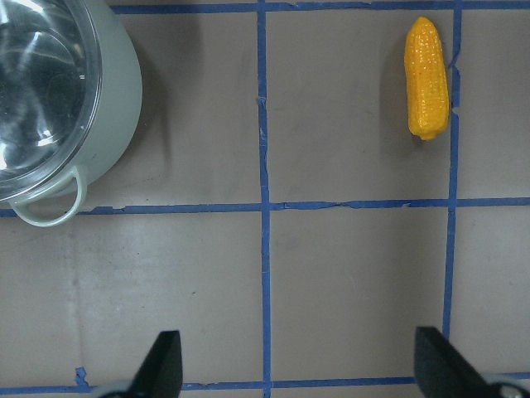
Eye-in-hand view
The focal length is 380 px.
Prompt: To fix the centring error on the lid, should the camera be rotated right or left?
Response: left

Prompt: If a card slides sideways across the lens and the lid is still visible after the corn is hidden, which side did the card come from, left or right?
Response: right

